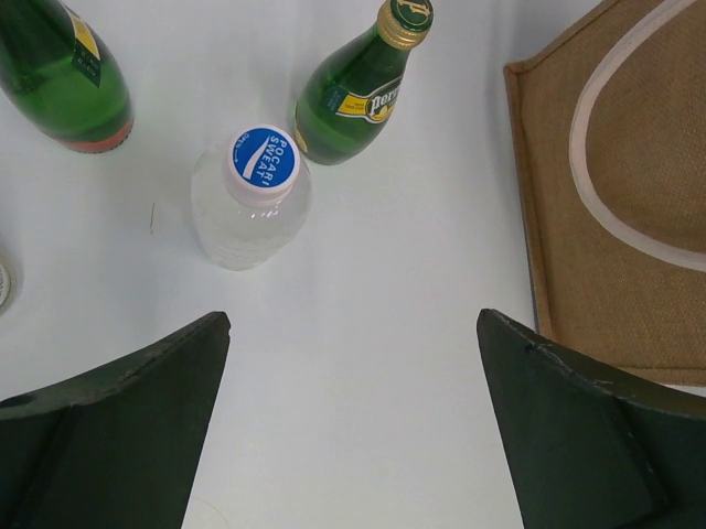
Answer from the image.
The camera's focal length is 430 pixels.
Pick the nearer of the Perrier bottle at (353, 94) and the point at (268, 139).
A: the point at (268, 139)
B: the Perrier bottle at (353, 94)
A
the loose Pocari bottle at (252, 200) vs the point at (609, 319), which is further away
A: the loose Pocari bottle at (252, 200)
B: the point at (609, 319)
B
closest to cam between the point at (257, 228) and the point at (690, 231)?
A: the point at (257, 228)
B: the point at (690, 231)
A
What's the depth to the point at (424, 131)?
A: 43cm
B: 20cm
A
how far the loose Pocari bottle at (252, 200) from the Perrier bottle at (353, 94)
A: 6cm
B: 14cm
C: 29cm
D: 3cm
B
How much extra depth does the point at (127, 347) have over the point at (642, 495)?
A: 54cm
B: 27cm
B
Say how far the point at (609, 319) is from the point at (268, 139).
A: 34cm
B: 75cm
A
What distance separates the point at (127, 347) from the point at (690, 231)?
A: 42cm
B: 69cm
A
